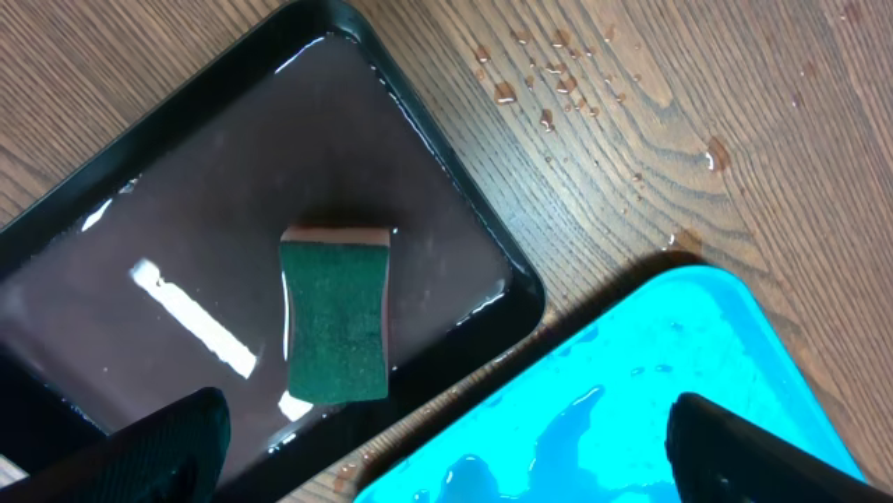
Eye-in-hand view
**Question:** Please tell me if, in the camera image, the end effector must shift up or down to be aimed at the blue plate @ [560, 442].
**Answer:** Nudge it down.

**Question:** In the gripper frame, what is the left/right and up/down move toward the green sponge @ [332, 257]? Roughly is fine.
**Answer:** Move 2 in to the left and 1 in down.

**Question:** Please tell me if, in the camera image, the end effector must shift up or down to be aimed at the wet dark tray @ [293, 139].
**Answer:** Nudge it up.

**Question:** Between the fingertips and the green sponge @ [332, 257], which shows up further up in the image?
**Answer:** The green sponge @ [332, 257] is further up in the image.

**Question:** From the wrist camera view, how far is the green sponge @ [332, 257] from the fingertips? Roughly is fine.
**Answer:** The green sponge is 6 in away.

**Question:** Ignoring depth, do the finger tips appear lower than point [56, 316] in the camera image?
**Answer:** Yes.

